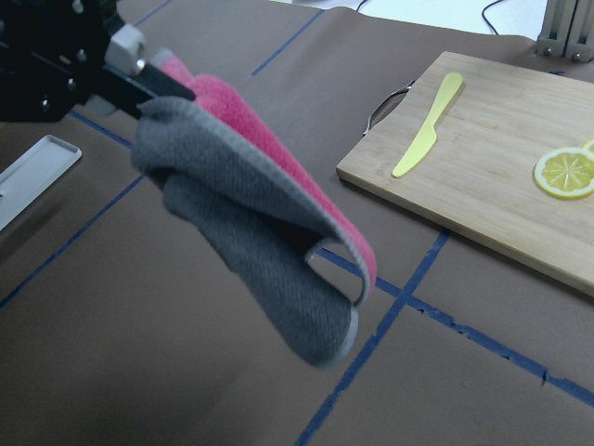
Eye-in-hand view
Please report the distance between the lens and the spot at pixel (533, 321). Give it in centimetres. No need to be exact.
36 centimetres

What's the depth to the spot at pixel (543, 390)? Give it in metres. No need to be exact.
0.33 metres

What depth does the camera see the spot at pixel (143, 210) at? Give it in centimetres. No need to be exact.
56 centimetres

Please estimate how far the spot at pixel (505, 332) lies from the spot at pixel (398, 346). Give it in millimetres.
88 millimetres

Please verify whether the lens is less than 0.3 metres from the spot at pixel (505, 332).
no

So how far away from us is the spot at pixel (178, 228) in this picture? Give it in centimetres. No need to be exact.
52 centimetres

